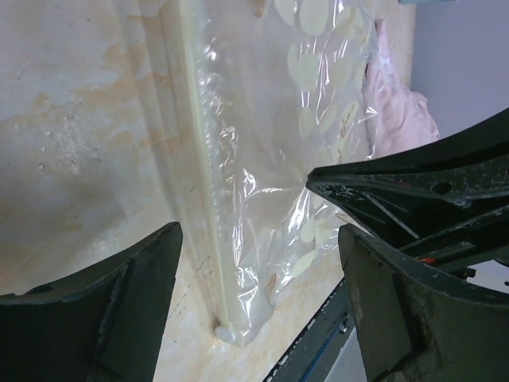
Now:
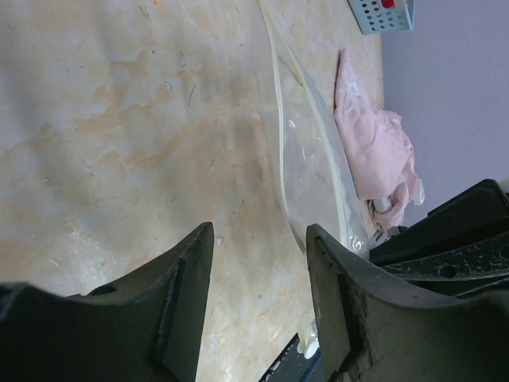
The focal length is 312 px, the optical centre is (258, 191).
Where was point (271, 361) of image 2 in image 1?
[279, 356]
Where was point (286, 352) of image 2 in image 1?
[294, 345]
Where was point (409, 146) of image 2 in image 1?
[436, 132]
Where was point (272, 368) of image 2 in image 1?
[280, 363]
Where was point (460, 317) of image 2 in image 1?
on the gripper
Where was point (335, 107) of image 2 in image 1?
[365, 84]
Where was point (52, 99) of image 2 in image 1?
[50, 64]
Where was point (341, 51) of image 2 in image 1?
[378, 21]
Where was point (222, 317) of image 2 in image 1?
[235, 316]
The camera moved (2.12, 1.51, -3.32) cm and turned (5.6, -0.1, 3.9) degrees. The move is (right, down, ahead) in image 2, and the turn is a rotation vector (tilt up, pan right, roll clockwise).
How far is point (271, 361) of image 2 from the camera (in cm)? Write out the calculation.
Same point in image 1: (279, 356)
Lens distortion: small
Corrected for the turn = (279, 356) rotated by (-5.6, 0.1, -3.9) degrees = (294, 395)
Shift in y = 395 - 361 = 34 px
Pixels from centre = 395 - 191 = 204 px
Depth = (focal length * move down - pixels from centre * move ahead) / shift = (312 * 1.51 - 204 * (-3.32)) / 34 = (471.12 - (-677.28)) / 34 = 1148.4 / 34 = 33.8 cm
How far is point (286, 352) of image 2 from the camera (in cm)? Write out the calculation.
Same point in image 1: (294, 345)
Lens distortion: small
Corrected for the turn = (294, 345) rotated by (-5.6, 0.1, -3.9) degrees = (309, 382)
Shift in y = 382 - 352 = 30 px
Pixels from centre = 382 - 191 = 191 px
Depth = (focal length * move down - pixels from centre * move ahead) / shift = (312 * 1.51 - 191 * (-3.32)) / 30 = (471.12 - (-634.12)) / 30 = 1105.24 / 30 = 36.8 cm
